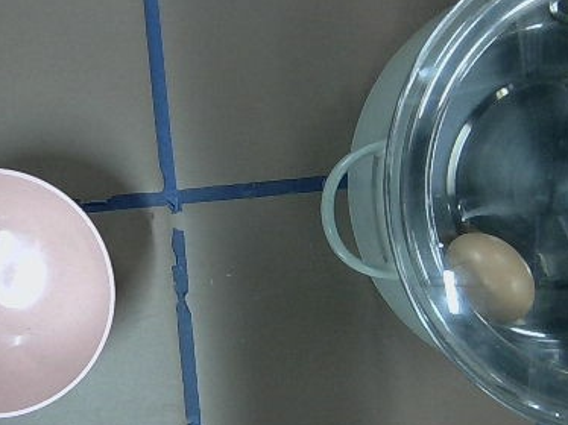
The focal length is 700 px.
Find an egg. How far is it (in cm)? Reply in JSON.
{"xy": [494, 277], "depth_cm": 39.3}
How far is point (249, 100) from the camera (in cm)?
47.4
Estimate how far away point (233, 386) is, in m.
0.484
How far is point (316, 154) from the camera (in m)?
0.475
